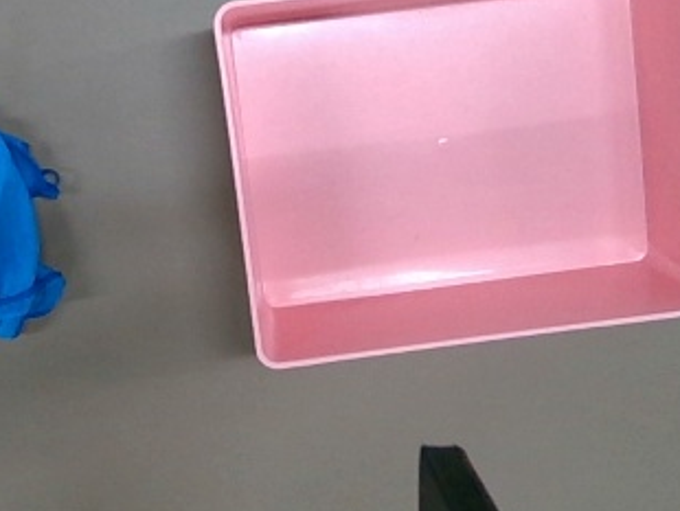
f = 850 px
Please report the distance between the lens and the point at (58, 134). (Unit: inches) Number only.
23.9
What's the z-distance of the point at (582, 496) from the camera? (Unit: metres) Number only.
0.728
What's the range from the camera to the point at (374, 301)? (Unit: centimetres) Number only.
65.8
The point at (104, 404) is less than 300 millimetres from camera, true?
no
